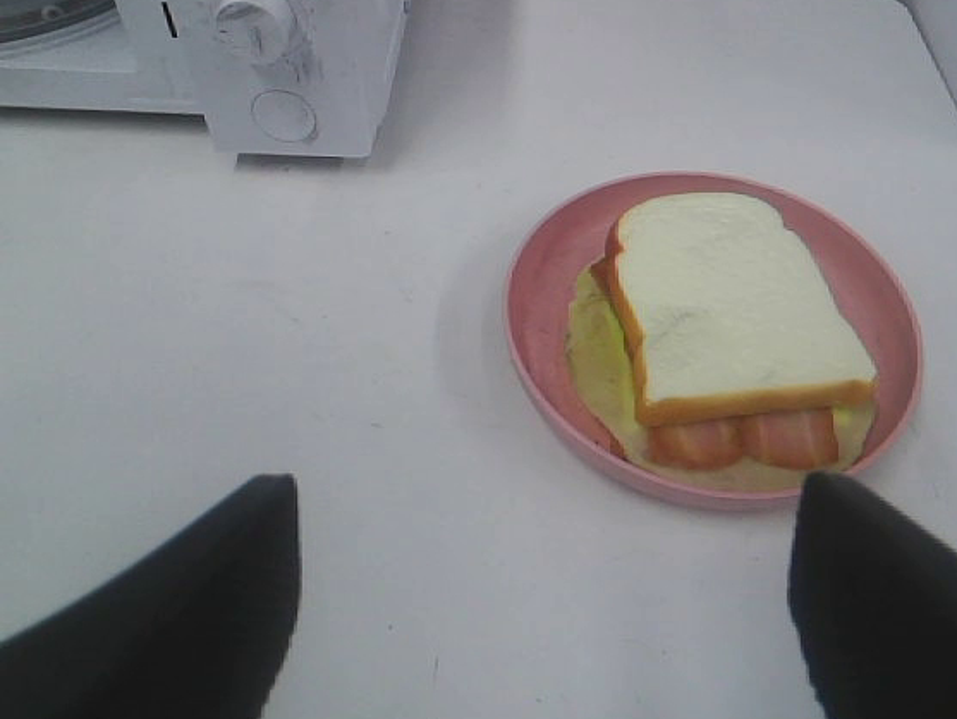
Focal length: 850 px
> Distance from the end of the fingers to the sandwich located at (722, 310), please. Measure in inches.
11.6
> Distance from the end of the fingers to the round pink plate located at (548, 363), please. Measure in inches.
12.1
